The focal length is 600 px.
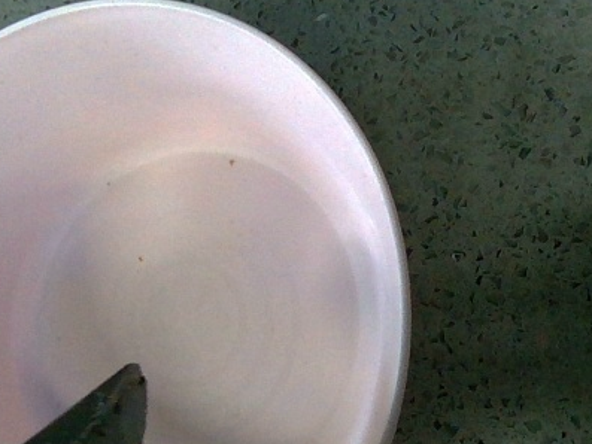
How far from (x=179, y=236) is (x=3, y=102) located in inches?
1.88

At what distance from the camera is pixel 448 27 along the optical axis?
14.1 cm

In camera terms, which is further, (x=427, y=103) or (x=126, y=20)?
(x=427, y=103)

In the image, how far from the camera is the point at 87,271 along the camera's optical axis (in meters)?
0.153

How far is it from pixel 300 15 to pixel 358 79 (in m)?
0.024

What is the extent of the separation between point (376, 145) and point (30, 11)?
0.367ft

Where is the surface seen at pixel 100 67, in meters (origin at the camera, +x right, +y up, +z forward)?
(-0.041, 0.033, 0.130)

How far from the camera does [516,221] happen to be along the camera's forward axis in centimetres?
12.7

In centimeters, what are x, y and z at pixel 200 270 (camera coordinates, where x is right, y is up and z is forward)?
(-2.3, -1.2, 14.5)

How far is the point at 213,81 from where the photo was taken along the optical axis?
0.421ft

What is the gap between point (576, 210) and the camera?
4.88 inches

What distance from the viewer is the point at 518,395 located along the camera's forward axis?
119 mm

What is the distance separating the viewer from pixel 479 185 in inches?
5.15

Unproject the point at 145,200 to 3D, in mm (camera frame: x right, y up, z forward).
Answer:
(-38, 5, 153)

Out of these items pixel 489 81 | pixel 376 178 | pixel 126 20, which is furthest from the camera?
pixel 489 81

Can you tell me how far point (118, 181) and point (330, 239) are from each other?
58mm

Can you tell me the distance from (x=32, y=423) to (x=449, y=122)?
0.405 ft

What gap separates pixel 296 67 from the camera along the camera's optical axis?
0.100 meters

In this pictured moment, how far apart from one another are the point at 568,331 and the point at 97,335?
110 millimetres

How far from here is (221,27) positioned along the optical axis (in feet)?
0.340

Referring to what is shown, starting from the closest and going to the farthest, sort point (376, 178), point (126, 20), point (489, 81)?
point (376, 178)
point (126, 20)
point (489, 81)

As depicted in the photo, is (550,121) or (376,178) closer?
(376,178)
